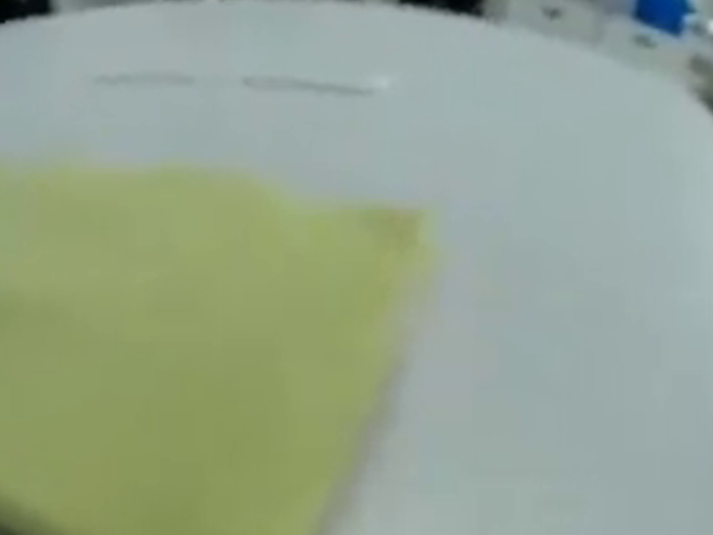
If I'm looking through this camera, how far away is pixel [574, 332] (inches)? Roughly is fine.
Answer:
about 8 in
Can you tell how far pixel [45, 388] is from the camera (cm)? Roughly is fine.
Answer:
about 16 cm
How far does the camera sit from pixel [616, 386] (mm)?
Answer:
about 188 mm
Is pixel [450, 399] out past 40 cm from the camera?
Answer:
no
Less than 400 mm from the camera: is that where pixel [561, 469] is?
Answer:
yes
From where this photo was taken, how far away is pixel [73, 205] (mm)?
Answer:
about 265 mm
